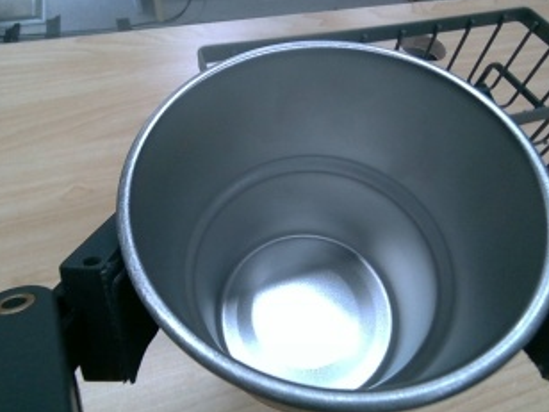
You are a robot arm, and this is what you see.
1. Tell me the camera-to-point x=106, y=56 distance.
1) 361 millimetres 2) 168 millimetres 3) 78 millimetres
1
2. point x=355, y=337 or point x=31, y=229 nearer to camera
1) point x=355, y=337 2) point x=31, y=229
1
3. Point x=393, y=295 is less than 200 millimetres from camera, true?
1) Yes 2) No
1
